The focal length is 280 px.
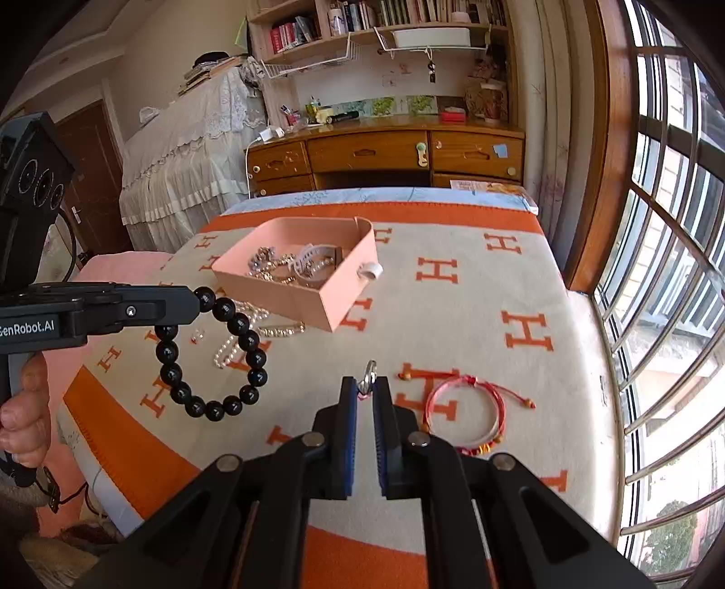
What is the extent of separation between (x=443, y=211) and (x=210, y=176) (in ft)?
4.043

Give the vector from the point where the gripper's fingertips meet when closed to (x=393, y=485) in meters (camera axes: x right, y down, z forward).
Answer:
(0.007, 0.012, -0.063)

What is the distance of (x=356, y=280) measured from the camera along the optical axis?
27.5 cm

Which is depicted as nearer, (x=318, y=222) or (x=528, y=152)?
(x=318, y=222)

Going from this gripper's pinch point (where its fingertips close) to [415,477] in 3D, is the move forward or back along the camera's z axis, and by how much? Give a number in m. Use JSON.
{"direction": "back", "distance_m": 0.060}

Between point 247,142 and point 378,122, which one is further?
point 247,142

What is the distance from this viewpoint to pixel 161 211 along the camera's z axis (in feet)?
4.362

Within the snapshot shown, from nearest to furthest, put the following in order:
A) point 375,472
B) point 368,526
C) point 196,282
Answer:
point 368,526, point 375,472, point 196,282

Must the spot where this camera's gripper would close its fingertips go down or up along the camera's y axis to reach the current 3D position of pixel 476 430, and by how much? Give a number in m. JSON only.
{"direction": "down", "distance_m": 0.046}

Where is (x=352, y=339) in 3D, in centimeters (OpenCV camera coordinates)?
(-1.0, 2.4, 24.8)

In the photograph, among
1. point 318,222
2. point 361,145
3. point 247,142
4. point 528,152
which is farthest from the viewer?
point 247,142

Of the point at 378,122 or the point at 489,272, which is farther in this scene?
the point at 378,122

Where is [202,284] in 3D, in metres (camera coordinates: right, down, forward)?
(-0.241, -0.041, 0.363)

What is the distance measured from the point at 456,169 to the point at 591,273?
0.581 meters

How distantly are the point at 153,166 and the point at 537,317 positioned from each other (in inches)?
81.99

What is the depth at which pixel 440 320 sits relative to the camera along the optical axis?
24.7cm

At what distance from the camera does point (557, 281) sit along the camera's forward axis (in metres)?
0.258

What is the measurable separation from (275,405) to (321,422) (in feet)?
0.446

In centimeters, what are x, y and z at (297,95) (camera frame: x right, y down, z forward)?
(-38.6, -127.1, 122.7)

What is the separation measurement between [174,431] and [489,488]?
258 millimetres

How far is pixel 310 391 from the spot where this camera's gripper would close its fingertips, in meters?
0.100

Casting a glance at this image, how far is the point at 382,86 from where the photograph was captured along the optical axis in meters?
1.099

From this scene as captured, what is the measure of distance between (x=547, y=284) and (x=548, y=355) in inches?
3.95

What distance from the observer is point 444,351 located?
0.222 metres

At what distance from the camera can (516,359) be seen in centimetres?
20.3

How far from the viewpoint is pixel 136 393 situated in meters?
0.231

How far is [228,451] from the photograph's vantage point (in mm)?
181
